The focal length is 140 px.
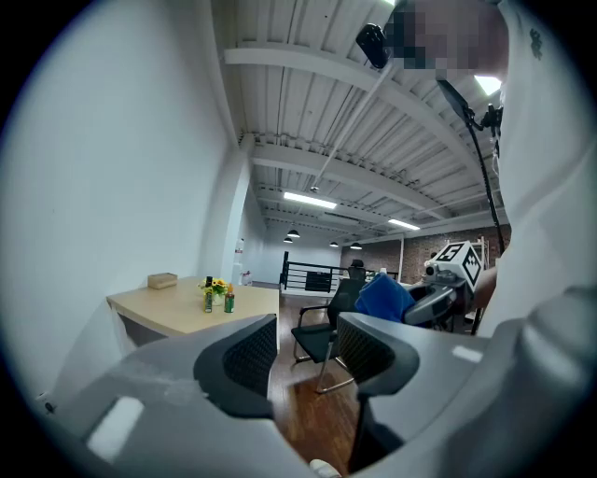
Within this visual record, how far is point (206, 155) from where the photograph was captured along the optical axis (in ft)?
3.97

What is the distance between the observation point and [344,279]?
4.781ft

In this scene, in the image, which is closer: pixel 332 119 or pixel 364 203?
pixel 332 119

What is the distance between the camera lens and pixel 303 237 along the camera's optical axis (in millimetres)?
5305

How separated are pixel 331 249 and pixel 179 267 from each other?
4.85 meters

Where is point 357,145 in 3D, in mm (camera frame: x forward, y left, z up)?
(1833, -886, 1462)

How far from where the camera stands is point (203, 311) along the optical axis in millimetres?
649

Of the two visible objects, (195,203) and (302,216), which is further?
(302,216)

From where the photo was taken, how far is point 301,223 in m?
5.05

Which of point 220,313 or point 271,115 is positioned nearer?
point 220,313

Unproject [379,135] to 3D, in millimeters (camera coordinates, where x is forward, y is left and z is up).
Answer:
(1546, -1105, 1460)

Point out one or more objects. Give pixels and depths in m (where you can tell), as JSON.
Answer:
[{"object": "distant bottles", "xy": [229, 302], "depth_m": 0.710}, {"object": "cloth", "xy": [382, 297]}]

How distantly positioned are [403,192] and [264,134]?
2.85 m

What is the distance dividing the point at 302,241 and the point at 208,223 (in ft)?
12.81

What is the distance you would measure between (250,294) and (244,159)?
72.76 inches

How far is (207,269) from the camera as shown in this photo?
1.60m

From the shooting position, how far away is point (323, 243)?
5321 mm

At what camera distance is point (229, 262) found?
196.8 cm
